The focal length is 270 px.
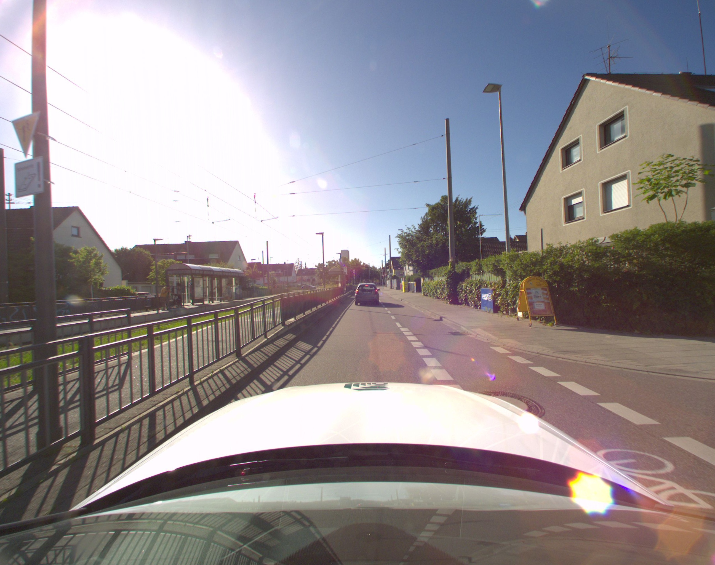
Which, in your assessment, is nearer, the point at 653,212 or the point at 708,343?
the point at 708,343

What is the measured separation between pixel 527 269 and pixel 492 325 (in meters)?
2.27

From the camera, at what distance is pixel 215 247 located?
191ft

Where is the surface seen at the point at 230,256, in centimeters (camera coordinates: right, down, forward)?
(-2778, -499, 5624)

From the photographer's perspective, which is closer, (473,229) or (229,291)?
(473,229)

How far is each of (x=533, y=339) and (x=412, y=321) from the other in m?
4.38

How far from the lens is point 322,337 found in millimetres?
7388

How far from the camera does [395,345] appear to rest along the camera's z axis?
643 centimetres

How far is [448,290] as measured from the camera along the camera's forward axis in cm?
1552

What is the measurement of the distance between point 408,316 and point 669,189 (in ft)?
34.0

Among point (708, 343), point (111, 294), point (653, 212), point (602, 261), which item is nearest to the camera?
point (708, 343)

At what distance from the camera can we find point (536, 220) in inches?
635

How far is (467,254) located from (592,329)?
54.6ft

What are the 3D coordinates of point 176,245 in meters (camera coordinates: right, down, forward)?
(-40.80, -7.61, 58.80)

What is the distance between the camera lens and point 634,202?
10697mm

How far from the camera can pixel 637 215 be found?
10582 millimetres

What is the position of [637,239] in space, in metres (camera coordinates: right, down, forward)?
(6.65, -1.00, 6.48)

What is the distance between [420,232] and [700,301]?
801 inches

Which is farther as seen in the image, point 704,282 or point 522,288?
point 522,288

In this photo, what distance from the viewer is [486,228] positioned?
25948 millimetres

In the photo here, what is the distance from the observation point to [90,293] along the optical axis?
19635 mm

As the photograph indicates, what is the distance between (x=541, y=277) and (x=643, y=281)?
2.19 meters

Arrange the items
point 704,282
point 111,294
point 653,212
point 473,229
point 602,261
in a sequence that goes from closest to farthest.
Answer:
point 704,282, point 602,261, point 653,212, point 473,229, point 111,294
